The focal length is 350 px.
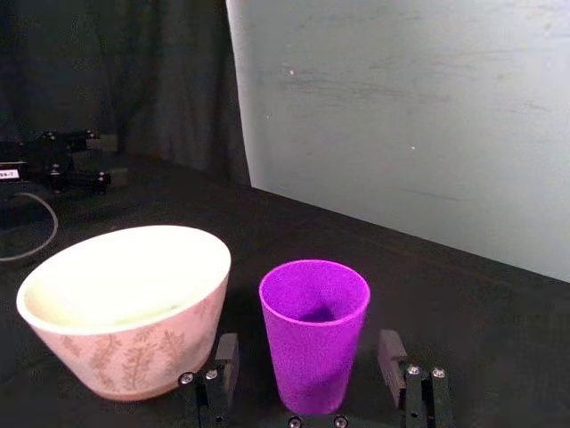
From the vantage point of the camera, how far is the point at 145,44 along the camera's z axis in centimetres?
81.7

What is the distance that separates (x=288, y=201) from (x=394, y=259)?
208 millimetres

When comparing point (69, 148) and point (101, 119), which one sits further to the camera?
point (101, 119)

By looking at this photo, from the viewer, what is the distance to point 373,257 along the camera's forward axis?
0.396 m

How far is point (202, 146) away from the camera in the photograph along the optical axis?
0.952 meters

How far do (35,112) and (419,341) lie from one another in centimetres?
83.7

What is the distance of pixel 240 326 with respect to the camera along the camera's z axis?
0.986ft

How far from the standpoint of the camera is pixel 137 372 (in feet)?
0.666

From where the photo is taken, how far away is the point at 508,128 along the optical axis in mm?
588

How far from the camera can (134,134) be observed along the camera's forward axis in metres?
0.876

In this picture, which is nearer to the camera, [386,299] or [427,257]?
[386,299]

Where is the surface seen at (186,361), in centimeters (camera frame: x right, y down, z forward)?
(-6.3, 9.4, 22.3)

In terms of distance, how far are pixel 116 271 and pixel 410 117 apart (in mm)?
607

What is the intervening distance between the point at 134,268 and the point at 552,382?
32.8cm

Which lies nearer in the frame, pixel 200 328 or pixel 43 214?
pixel 200 328

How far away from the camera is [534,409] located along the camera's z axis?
230mm

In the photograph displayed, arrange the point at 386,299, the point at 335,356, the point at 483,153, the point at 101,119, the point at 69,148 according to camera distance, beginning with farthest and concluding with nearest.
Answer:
the point at 101,119, the point at 483,153, the point at 69,148, the point at 386,299, the point at 335,356

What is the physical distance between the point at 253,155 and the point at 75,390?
2.764 ft

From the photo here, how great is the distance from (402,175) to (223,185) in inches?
14.75

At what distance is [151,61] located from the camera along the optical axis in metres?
0.839

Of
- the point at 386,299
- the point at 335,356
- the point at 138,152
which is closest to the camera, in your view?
the point at 335,356

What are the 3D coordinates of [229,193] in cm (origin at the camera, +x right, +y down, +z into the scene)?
(-9.2, -3.6, 59.1)

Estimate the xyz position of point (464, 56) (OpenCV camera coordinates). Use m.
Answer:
(0.309, -0.271, 0.596)
